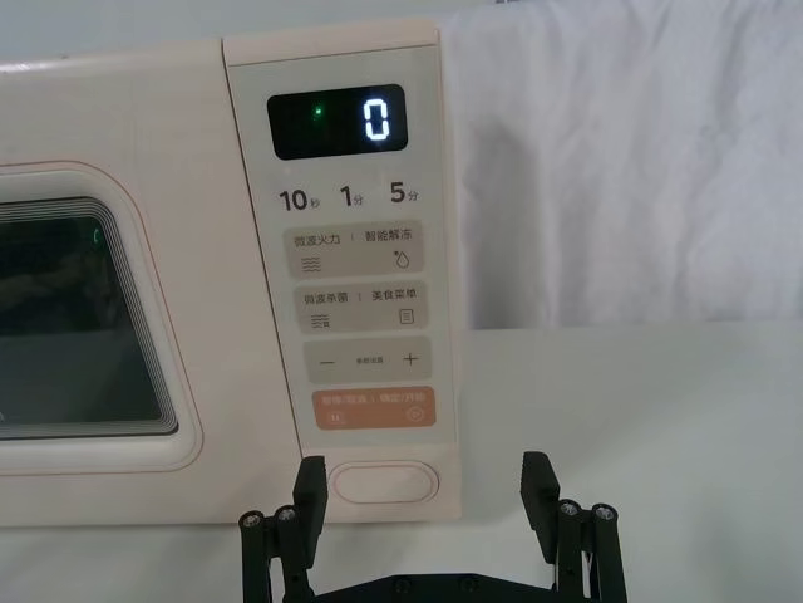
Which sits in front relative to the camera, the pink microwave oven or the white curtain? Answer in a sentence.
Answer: Of the white curtain and the pink microwave oven, the one nearer the lens is the pink microwave oven.
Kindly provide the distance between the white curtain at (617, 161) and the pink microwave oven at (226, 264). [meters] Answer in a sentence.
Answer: The white curtain at (617, 161) and the pink microwave oven at (226, 264) are 0.432 m apart.
